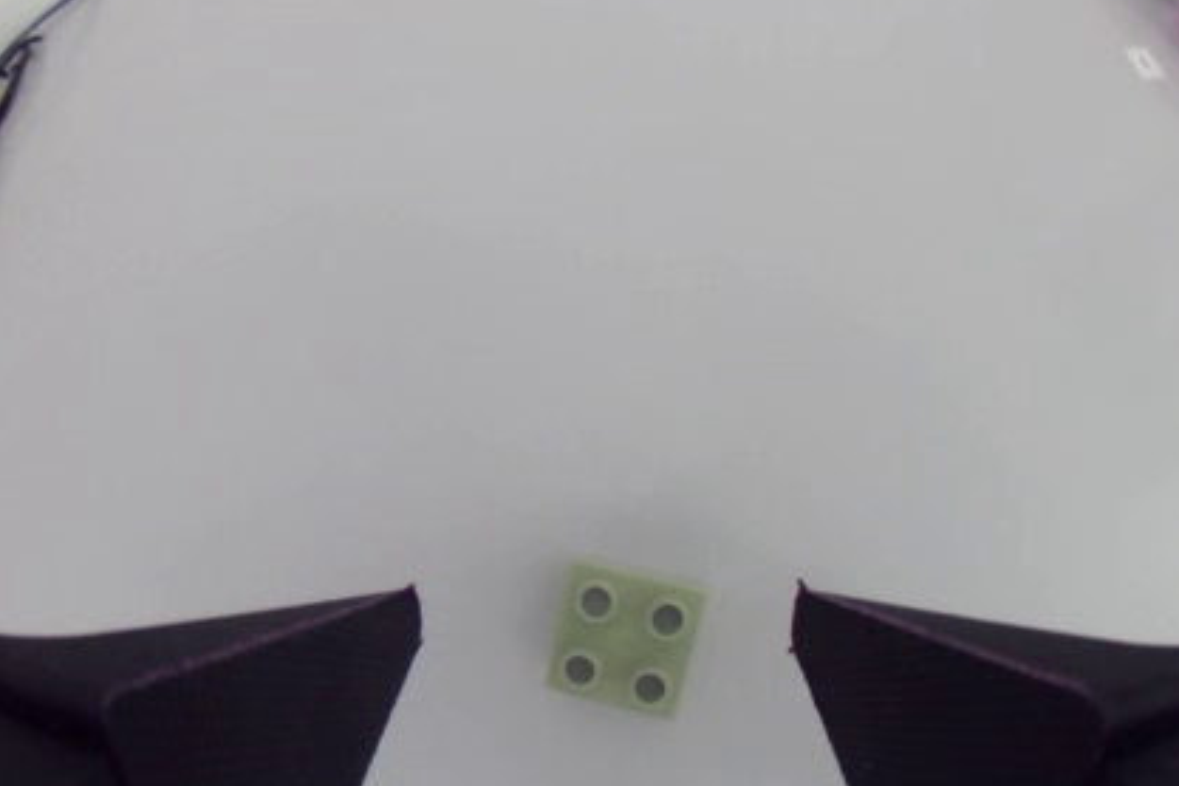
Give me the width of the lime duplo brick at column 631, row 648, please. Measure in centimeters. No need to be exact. Close to 3cm.
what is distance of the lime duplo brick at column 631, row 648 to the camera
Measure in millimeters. Close to 143mm.
